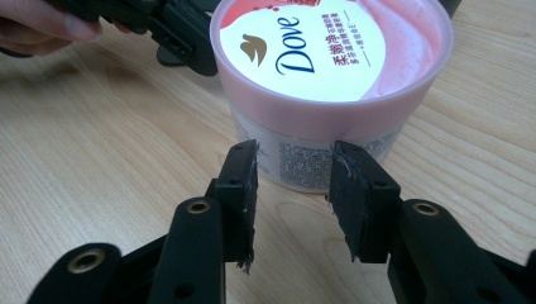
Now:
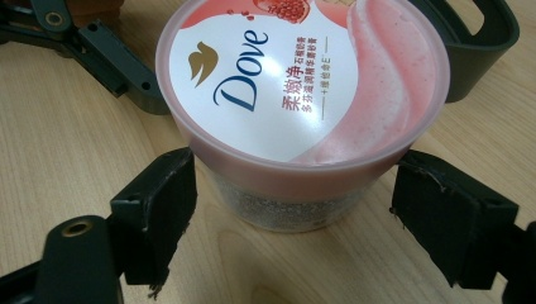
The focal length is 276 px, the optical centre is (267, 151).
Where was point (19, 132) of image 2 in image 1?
[52, 173]
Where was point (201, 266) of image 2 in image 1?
[272, 238]
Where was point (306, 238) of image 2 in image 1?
hidden
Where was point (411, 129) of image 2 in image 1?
[434, 59]
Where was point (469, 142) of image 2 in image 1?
[454, 80]
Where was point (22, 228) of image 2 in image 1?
hidden
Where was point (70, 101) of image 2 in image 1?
[91, 133]
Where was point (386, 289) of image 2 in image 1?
hidden
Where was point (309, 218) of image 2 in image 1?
hidden
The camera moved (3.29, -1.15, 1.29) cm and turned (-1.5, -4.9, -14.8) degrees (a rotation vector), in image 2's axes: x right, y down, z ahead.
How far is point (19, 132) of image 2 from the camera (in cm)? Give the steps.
Same point in image 1: (52, 173)
Lens distortion: small
Corrected for the turn = (52, 173) rotated by (1.5, 4.9, 14.8) degrees = (90, 115)
Parallax in x = 90 − 19 = 71 px
Pixels from centre = 90 − 267 = -177 px
Depth = (focal length × move right − pixels from centre × move ahead) / parallax = (276 × 3.29 − (-177) × 1.29) / 71 = (908.04 − (-228.33)) / 71 = 1136.37 / 71 = 16.0 cm
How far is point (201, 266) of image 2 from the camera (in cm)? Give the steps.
Same point in image 1: (272, 238)
Lens distortion: small
Corrected for the turn = (272, 238) rotated by (1.5, 4.9, 14.8) degrees = (274, 232)
Parallax in x = 274 − 201 = 73 px
Pixels from centre = 274 − 267 = 7 px
Depth = (focal length × move right − pixels from centre × move ahead) / parallax = (276 × 3.29 − 7 × 1.29) / 73 = (908.04 − 9.03) / 73 = 899.01 / 73 = 12.3 cm
